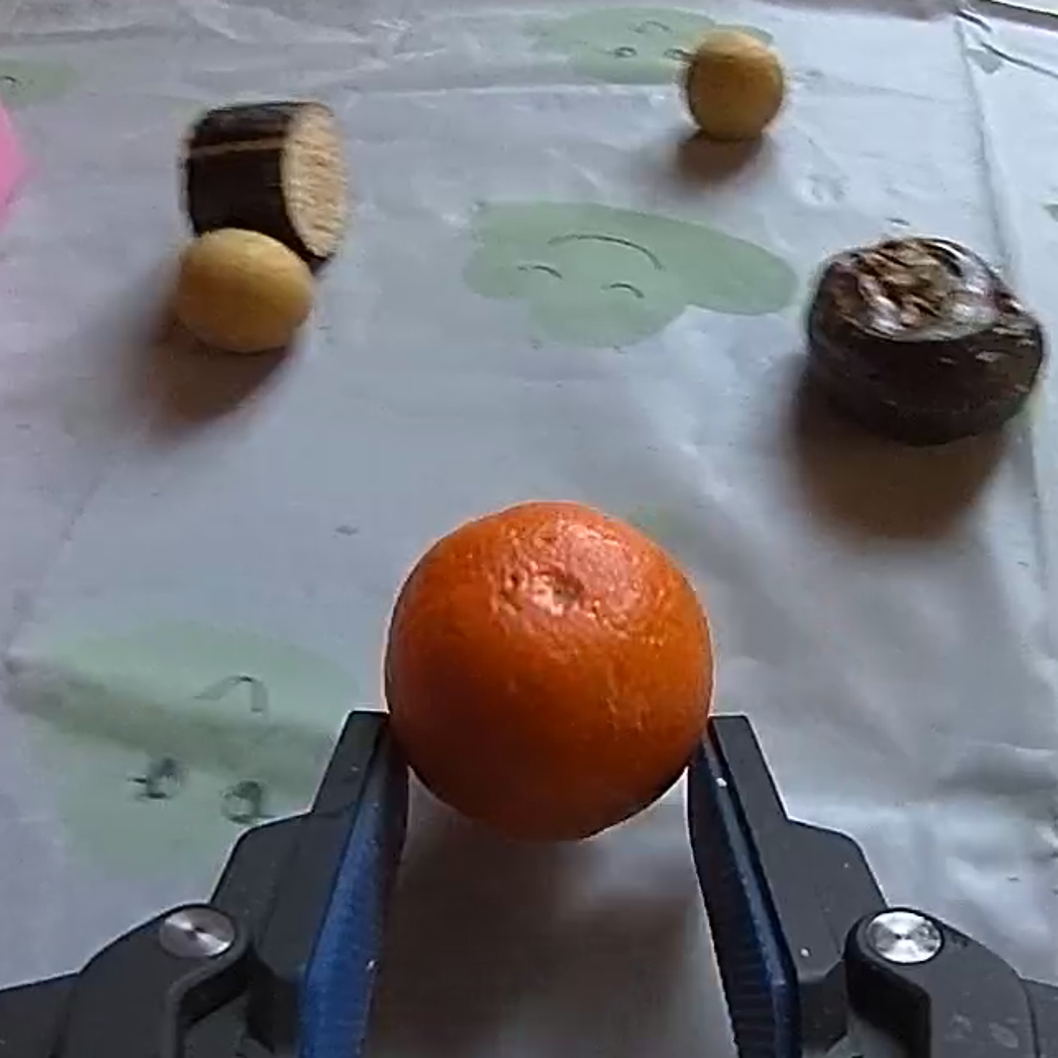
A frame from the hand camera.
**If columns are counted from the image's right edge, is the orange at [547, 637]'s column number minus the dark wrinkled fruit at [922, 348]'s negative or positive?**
positive

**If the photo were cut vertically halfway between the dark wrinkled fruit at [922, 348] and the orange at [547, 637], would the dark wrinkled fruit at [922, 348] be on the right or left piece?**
right

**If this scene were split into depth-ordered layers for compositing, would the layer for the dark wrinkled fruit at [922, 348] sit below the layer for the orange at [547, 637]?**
yes

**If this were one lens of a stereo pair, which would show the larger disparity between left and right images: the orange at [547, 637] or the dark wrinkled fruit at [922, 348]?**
the orange

